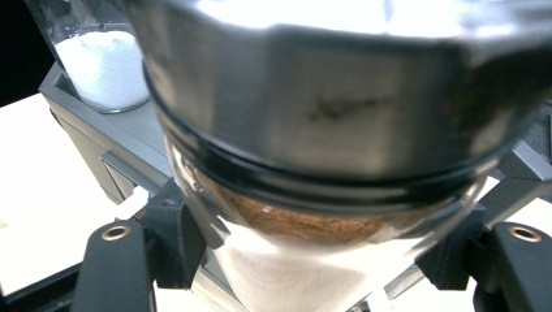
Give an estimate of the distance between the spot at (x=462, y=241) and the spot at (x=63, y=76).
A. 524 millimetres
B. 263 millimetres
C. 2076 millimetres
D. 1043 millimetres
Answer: B
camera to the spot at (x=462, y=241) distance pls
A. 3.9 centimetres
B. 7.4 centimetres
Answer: B
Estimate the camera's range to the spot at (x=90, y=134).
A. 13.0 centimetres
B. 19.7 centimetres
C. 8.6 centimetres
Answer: B
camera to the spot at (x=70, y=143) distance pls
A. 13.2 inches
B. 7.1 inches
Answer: A
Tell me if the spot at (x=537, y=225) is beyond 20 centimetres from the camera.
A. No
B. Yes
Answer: B
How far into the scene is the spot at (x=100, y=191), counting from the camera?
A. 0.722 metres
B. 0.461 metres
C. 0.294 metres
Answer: C
